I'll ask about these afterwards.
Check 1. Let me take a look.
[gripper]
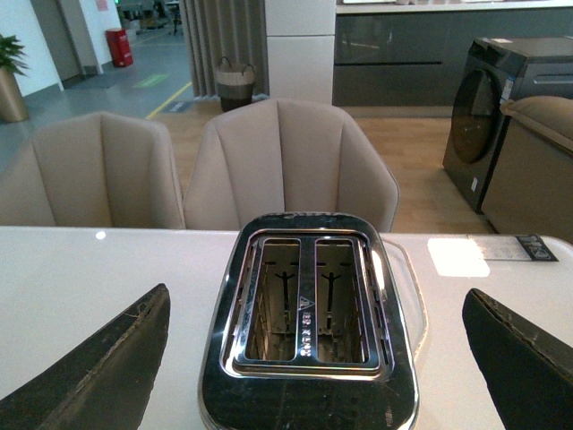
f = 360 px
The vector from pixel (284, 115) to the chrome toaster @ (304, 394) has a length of 29 inches.
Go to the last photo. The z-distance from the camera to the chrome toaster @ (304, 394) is 9 inches.
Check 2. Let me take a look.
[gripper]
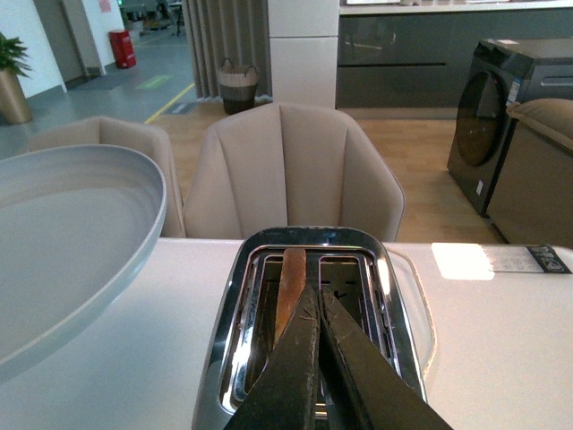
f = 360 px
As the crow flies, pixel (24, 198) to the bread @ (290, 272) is 8 inches.
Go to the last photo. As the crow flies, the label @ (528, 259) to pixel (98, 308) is 27 inches.
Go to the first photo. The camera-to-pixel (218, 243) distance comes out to 27 inches.
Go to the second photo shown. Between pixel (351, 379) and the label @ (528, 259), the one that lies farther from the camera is the label @ (528, 259).
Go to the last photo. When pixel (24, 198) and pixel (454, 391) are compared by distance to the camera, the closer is pixel (24, 198).
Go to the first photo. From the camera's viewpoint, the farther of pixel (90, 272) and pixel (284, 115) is pixel (284, 115).
